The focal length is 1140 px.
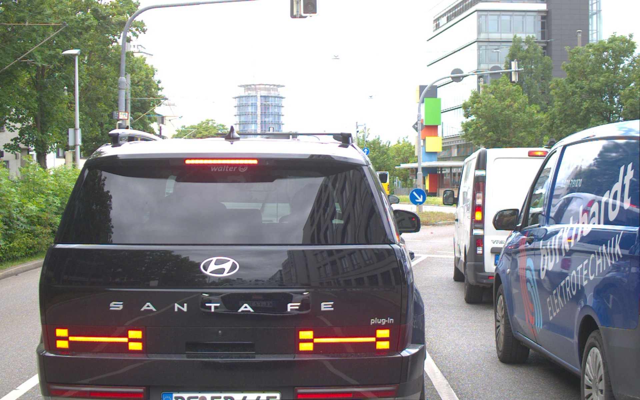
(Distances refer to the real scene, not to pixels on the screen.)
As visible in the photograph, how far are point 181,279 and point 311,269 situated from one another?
1.85 ft

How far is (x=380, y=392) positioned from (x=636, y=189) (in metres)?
2.15

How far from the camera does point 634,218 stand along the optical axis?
604 centimetres

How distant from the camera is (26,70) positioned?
44.0 m

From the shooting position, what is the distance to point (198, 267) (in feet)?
16.2

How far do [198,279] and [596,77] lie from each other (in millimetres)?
65779

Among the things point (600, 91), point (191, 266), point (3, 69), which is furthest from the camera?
point (600, 91)

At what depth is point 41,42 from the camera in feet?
162

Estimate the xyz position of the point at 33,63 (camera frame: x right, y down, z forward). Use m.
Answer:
(-10.79, -5.00, 43.38)

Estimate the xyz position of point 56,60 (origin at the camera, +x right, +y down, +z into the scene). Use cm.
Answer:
(-1054, -541, 4598)

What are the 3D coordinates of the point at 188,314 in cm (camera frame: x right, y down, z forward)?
(-57, 52, 503)

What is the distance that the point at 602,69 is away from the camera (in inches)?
2665

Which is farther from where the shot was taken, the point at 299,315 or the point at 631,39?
the point at 631,39

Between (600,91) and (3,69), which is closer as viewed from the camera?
(3,69)

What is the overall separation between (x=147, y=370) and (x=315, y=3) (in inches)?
926

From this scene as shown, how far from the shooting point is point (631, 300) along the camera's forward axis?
5836 millimetres

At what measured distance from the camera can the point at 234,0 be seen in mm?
28466

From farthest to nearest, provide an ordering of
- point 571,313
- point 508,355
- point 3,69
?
point 3,69 > point 508,355 > point 571,313

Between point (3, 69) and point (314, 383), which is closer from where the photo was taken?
point (314, 383)

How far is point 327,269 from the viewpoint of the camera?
494cm

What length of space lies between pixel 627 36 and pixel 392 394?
65.5m

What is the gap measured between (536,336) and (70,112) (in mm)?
44186

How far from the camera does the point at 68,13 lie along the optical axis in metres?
43.9
